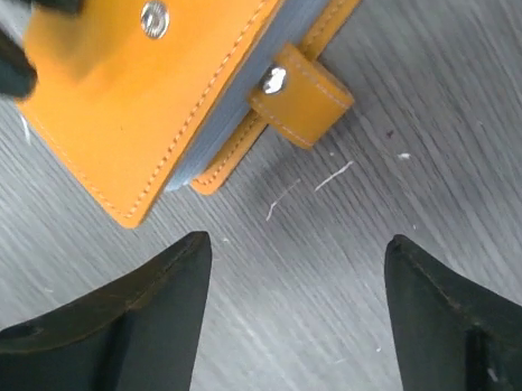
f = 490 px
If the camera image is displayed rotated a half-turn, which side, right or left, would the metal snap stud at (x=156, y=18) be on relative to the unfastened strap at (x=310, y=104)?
Right
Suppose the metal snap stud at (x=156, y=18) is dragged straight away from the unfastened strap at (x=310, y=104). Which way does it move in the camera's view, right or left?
Left
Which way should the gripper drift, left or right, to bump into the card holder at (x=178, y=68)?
Left
